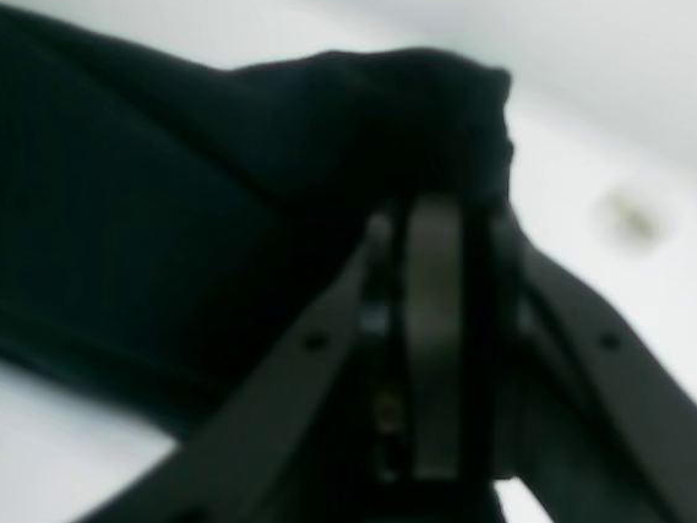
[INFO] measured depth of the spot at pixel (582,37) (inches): 22.6
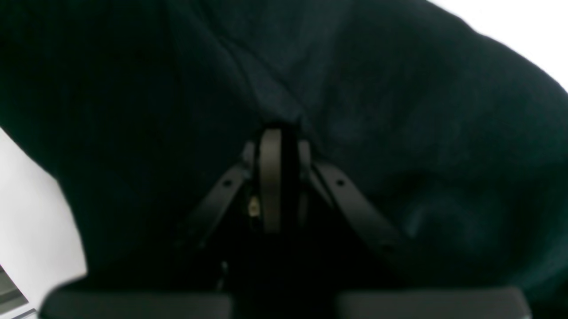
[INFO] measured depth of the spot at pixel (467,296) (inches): 1.5
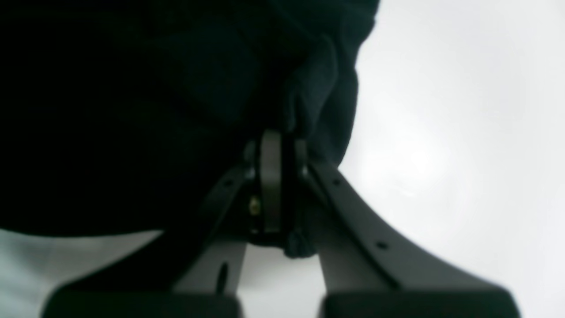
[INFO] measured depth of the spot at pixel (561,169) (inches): 8.1
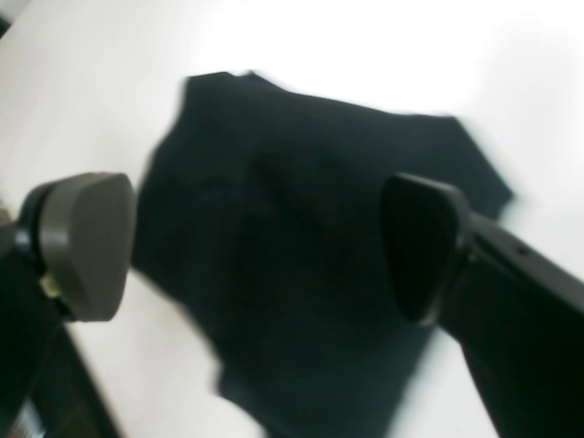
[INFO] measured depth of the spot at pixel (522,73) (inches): 10.3
